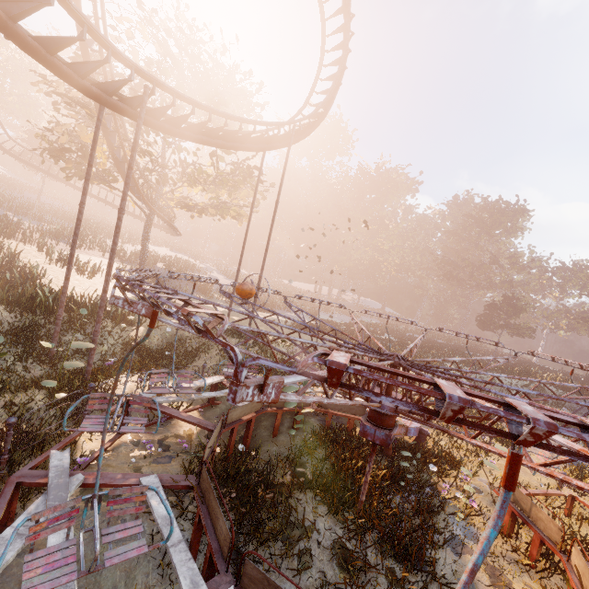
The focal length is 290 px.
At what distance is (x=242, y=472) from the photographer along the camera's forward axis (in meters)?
6.78

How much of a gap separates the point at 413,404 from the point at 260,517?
235 inches

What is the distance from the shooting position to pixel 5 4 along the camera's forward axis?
642cm

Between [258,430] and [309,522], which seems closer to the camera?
[309,522]

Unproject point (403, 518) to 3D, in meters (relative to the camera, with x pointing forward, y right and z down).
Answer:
(6.29, 2.33, 4.79)

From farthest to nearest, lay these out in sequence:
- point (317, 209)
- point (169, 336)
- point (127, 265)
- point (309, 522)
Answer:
point (317, 209), point (127, 265), point (169, 336), point (309, 522)

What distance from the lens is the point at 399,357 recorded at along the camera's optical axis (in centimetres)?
571

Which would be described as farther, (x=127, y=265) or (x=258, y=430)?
(x=127, y=265)

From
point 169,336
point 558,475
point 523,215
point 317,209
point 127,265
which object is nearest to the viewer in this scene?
point 558,475

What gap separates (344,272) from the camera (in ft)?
243

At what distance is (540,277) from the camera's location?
54.9 meters

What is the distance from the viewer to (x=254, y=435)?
8.97m

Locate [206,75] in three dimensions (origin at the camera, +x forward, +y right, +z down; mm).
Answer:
(18859, -5628, -13997)

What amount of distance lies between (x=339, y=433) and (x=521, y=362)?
140 feet

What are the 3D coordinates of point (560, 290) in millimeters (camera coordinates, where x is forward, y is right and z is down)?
(54688, 49304, -769)

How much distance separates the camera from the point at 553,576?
5668 millimetres

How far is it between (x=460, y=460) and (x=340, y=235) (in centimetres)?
5562

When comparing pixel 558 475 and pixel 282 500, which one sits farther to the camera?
pixel 282 500

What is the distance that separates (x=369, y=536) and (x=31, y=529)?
5133 millimetres

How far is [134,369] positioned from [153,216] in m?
16.1

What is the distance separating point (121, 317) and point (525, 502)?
15.5 metres

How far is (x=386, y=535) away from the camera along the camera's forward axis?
5703mm

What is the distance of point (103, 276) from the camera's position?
77.2 feet
